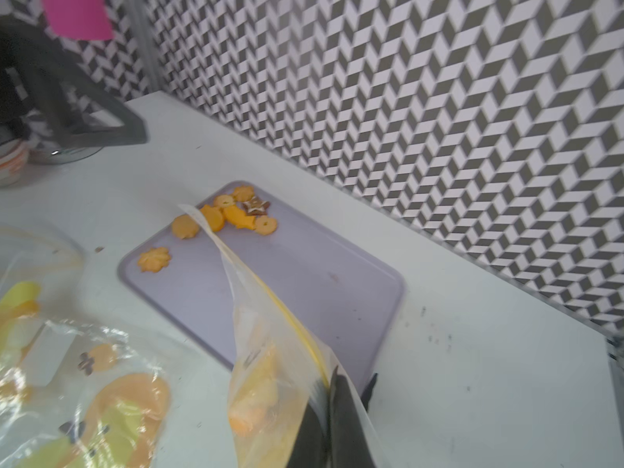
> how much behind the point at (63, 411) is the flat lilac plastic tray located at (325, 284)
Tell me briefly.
Approximately 0.168 meters.
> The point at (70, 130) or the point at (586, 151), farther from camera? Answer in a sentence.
It would be the point at (586, 151).
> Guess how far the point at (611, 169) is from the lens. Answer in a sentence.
The point at (611, 169) sits about 0.366 meters away.
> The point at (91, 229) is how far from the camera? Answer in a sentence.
The depth is 0.407 meters.
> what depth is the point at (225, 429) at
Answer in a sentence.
That's 0.290 meters.
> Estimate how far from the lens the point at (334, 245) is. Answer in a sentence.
It's roughly 0.493 meters from the lens.
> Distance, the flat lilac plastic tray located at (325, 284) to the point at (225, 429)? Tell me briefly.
Roughly 0.230 meters in a straight line.
